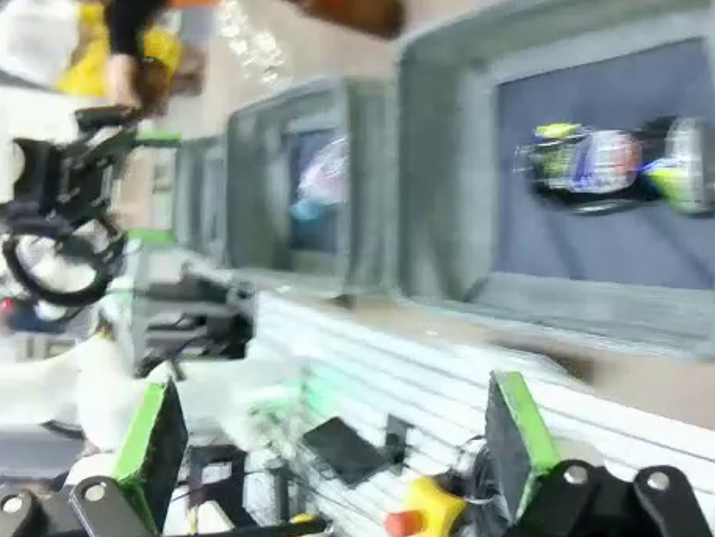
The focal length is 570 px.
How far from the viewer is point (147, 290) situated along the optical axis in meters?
2.420

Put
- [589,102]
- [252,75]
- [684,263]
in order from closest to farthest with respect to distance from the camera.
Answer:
[684,263] → [589,102] → [252,75]

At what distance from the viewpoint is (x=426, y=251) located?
468mm

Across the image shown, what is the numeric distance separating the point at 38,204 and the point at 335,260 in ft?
1.153

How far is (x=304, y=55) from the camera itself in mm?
768

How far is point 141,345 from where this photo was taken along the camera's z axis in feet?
7.423

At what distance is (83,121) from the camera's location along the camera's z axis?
0.456m

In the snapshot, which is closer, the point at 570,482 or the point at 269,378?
the point at 570,482

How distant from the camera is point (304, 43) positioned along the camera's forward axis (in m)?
0.769

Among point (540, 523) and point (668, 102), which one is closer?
point (540, 523)

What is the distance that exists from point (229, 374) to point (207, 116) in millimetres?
535

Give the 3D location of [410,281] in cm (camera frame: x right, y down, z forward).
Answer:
(4.3, 1.0, 45.7)

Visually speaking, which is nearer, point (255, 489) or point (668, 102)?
point (668, 102)

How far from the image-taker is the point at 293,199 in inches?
30.04

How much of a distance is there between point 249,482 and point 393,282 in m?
0.906

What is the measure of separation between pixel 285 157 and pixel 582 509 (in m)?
0.715

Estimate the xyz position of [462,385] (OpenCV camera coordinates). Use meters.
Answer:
(0.133, 0.148, 0.695)

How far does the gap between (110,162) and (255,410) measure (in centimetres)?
67.9

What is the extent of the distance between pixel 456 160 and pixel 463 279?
10.4 cm

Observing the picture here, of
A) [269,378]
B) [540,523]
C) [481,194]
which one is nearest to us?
[540,523]

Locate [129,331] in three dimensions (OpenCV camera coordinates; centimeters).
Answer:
(-94.2, 26.7, 219.8)

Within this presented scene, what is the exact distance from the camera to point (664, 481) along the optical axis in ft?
0.299

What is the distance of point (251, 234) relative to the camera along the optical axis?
761 mm
